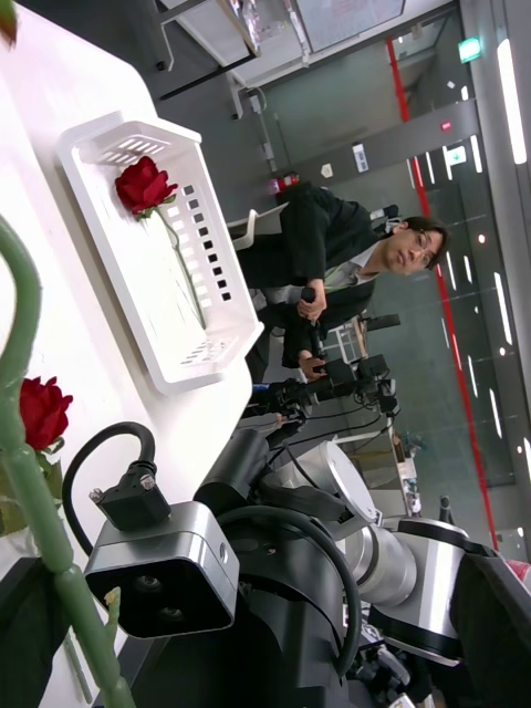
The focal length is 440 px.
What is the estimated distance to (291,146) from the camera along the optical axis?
5.141 m

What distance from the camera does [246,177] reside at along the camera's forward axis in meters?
4.344

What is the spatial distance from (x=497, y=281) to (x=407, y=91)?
2366mm

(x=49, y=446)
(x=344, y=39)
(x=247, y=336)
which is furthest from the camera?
(x=344, y=39)

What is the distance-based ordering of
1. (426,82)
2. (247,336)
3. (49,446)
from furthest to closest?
1. (426,82)
2. (247,336)
3. (49,446)

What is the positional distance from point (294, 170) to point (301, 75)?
100.6 cm

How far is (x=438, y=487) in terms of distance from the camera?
570.3 cm

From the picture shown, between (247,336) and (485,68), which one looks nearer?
(247,336)

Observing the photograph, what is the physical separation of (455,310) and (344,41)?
314.7 cm

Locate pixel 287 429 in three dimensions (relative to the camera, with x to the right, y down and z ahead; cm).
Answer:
(6.8, 21.5, 124.1)

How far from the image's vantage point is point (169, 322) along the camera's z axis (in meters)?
0.720

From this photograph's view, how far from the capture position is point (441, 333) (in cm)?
526.1

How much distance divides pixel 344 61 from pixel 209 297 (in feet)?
16.859

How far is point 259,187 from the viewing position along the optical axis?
4.770m

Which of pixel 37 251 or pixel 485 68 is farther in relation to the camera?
pixel 485 68

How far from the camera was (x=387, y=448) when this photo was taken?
16.847 ft

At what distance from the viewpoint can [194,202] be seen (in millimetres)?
777

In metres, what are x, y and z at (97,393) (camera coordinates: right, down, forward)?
(-0.201, 0.047, 0.527)

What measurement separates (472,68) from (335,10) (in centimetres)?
190.7

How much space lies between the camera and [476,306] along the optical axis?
5.106 m

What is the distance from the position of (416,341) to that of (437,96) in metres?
2.746

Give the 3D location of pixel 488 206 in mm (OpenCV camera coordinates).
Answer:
(2541, -1675, 4857)

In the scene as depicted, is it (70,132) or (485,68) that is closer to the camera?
(70,132)
